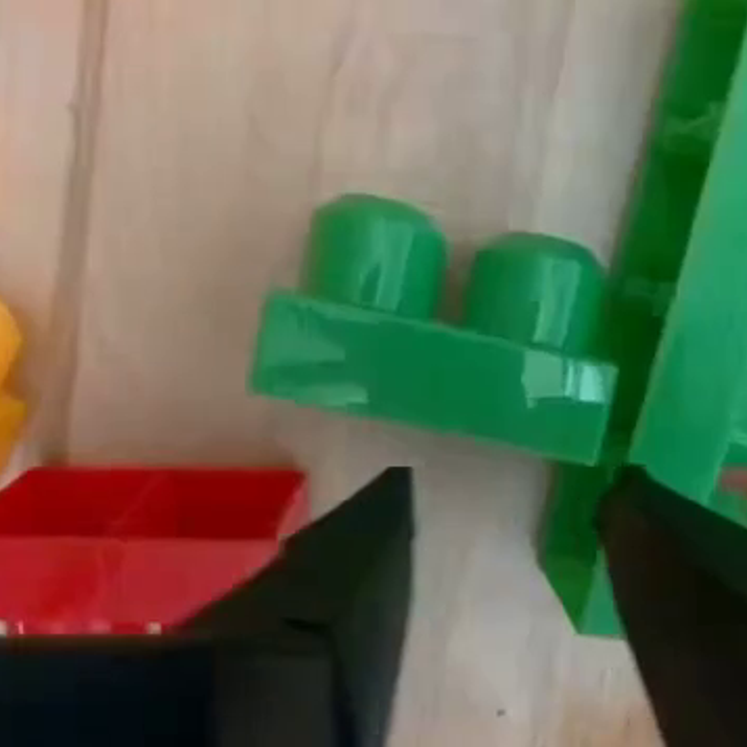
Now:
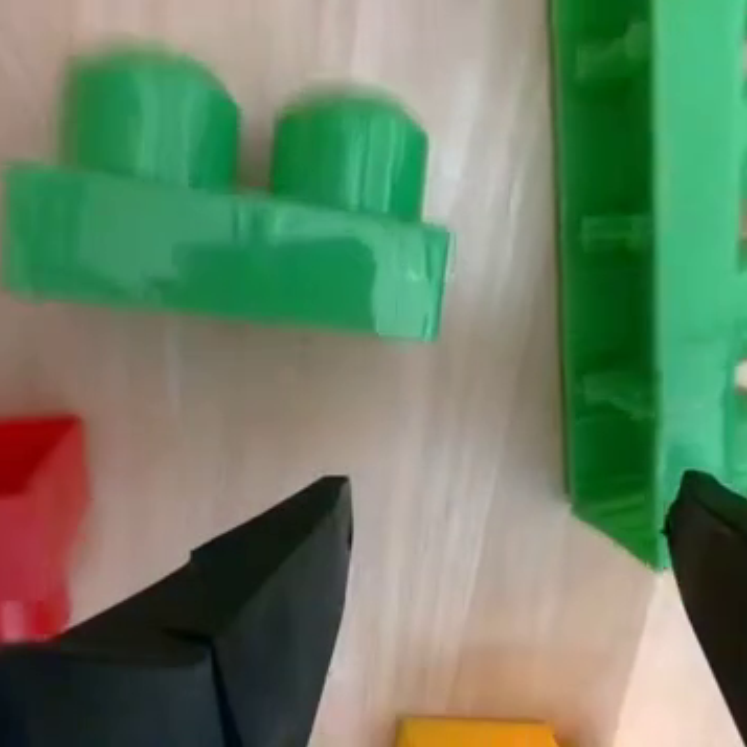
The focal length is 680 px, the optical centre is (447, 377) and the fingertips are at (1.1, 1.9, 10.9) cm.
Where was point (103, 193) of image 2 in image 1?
[333, 317]
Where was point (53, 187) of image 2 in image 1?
[296, 310]
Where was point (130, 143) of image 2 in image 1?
[357, 277]
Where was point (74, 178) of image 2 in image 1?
[312, 304]
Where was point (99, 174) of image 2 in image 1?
[331, 303]
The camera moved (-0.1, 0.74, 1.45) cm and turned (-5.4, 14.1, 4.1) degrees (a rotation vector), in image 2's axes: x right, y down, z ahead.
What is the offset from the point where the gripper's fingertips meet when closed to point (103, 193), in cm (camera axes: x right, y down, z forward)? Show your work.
Match in image 1: (333, 317)
Lens distortion: small
With the camera's turn undone = (333, 317) rotated by (5.4, -14.1, -4.1) degrees = (140, 260)
Shift in y = 260 - 193 = 67 px
Pixels from centre = 260 - 377 = -117 px
Depth = (focal length · move down - pixels from centre · move ahead) / shift = (680 · 0.74 - (-117) · 1.45) / 67 = (503.2 - (-169.65)) / 67 = 672.85 / 67 = 10.0 cm
Right of the camera = (x - centre x) · depth / focal length = (103 - 447) · 10.0 / 680 = -5.1 cm
Down from the camera = (y - centre y) · depth / focal length = (193 - 377) · 10.0 / 680 = -2.7 cm
Offset = (right, down, depth) - fingertips = (-5.1, -2.7, 10.0) - (1.1, 1.9, 10.9) = (-6.2, -4.6, -0.9) cm
Would closing now pinch that exact spot? no
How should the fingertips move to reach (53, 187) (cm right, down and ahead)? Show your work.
Match in image 1: (296, 310)
Lens distortion: small
With the camera's turn undone = (296, 310) rotated by (5.4, -14.1, -4.1) degrees = (95, 253)
Shift in y = 253 - 187 = 66 px
Pixels from centre = 253 - 377 = -124 px
Depth = (focal length · move down - pixels from centre · move ahead) / shift = (680 · 0.74 - (-124) · 1.45) / 66 = (503.2 - (-179.8)) / 66 = 683 / 66 = 10.3 cm
Right of the camera = (x - centre x) · depth / focal length = (53 - 447) · 10.3 / 680 = -6.0 cm
Down from the camera = (y - centre y) · depth / focal length = (187 - 377) · 10.3 / 680 = -2.9 cm
Offset = (right, down, depth) - fingertips = (-6.0, -2.9, 10.3) - (1.1, 1.9, 10.9) = (-7.1, -4.8, -0.6) cm
Would closing now pinch that exact spot? no
